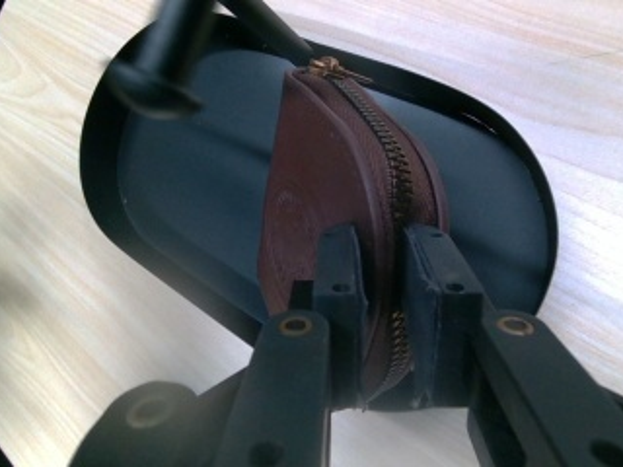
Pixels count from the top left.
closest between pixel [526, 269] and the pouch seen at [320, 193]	The pouch seen at [320, 193].
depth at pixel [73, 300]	32.0 centimetres.
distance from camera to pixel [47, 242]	34.1 centimetres.
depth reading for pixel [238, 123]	26.6 centimetres.
